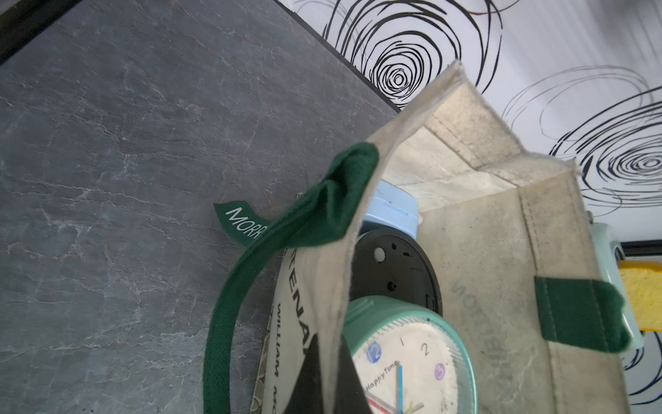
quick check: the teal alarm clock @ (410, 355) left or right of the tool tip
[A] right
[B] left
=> [A]
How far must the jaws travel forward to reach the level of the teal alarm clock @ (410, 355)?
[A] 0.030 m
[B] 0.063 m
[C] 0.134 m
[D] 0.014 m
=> [A]
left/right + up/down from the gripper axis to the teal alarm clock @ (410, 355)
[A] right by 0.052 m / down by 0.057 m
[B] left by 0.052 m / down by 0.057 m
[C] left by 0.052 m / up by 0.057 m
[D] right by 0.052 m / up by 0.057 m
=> [A]
